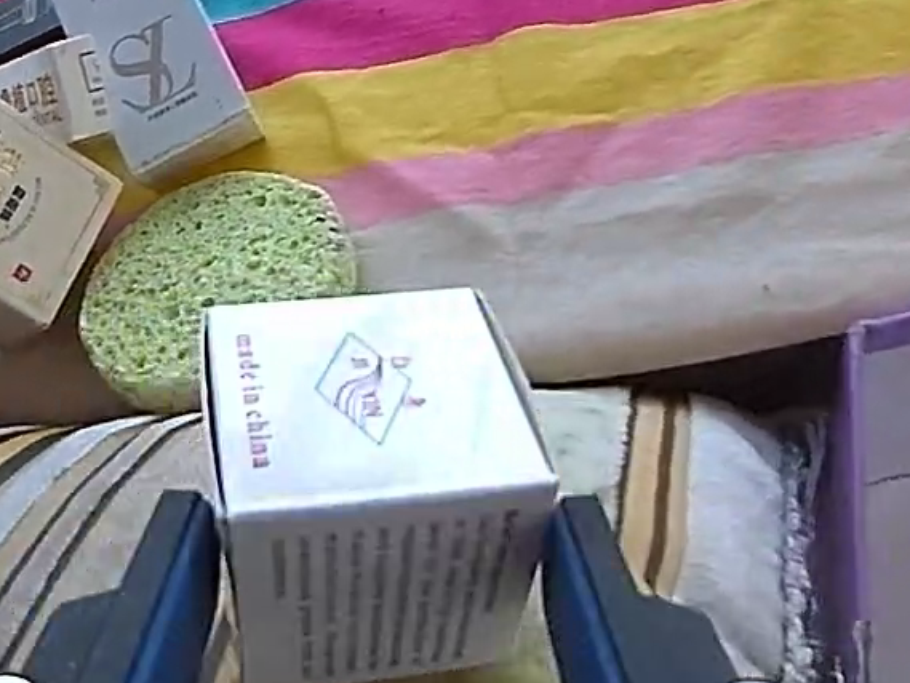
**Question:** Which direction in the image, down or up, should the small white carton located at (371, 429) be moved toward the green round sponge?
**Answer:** up

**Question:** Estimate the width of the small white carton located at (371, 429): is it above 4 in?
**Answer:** no

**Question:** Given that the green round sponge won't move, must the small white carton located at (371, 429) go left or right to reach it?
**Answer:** left

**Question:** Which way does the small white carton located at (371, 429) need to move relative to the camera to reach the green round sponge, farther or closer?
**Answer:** farther

